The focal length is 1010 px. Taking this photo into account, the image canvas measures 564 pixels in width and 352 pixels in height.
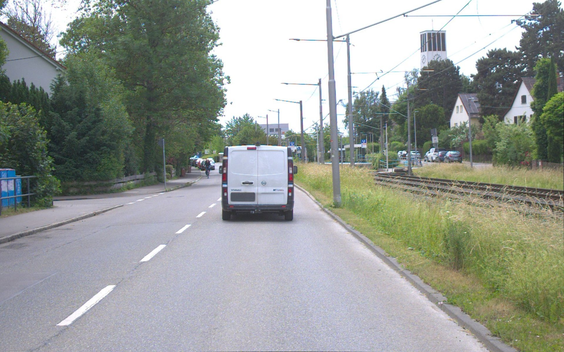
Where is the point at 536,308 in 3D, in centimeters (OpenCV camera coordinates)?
(232, 122, 911)

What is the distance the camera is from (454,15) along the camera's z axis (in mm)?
31495

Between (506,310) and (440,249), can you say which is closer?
(506,310)

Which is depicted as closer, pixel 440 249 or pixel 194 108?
pixel 440 249

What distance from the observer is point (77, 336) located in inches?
344

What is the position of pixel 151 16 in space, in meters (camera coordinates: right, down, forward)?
(-8.69, -10.44, 67.89)

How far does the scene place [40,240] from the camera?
2197cm

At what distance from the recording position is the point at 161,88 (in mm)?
70701

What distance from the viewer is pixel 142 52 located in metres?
67.0

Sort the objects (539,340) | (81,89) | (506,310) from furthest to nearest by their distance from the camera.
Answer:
1. (81,89)
2. (506,310)
3. (539,340)

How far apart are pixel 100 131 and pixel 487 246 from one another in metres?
43.6

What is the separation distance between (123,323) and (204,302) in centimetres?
155

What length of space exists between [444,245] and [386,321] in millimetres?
5127

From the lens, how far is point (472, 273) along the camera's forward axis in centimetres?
1218

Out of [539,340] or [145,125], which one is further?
[145,125]

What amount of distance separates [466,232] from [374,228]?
26.5 ft

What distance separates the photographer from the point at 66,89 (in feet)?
184

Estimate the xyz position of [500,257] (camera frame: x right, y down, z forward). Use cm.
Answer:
(249, 96, 1136)

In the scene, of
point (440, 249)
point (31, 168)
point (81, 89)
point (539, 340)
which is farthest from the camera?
point (81, 89)

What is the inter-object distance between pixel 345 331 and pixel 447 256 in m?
4.97

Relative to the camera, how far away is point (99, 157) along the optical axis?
177ft

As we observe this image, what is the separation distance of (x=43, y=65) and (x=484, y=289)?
54417mm

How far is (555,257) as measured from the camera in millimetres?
9097
